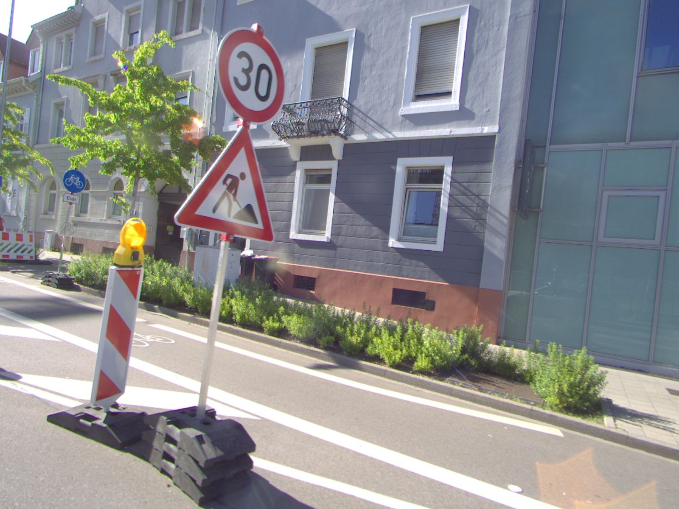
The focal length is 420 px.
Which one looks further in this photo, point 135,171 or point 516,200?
point 135,171

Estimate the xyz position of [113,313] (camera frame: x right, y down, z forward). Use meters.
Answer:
(-4.49, 1.13, 8.19)

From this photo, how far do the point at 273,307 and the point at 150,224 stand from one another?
444 inches

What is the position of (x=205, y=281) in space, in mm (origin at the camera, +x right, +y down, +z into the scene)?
(-3172, 600, 9789)

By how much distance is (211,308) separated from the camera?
8.68m

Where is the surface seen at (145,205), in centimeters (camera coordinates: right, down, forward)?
(-793, -191, 1698)

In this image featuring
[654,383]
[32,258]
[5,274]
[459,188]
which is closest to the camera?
[654,383]

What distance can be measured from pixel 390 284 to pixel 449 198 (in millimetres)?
2634

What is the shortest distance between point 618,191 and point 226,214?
368 inches

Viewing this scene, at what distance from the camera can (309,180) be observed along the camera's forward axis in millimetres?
13522

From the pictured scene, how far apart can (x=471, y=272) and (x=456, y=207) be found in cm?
161

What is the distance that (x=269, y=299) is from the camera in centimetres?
888

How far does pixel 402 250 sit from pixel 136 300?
862 centimetres

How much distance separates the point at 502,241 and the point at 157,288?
805 centimetres

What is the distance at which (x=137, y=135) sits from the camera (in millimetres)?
11503

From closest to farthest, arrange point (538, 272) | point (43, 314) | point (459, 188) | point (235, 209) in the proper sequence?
point (235, 209)
point (43, 314)
point (538, 272)
point (459, 188)

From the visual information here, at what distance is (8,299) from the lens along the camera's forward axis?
8.01 meters

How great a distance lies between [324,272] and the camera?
12348 millimetres

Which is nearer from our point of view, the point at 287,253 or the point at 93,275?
the point at 93,275

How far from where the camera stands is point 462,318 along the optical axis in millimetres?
10339

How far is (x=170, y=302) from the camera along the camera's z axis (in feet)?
29.7

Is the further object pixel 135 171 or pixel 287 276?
pixel 287 276

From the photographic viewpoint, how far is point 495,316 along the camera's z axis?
32.6ft
